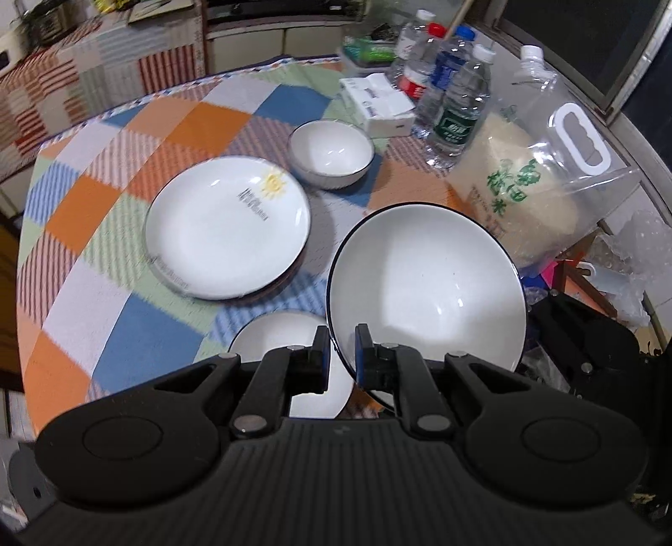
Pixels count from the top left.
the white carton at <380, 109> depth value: 48.8cm
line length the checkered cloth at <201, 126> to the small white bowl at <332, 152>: 24.7cm
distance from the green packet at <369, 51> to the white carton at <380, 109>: 16.7cm
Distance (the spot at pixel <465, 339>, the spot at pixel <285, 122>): 47.5cm
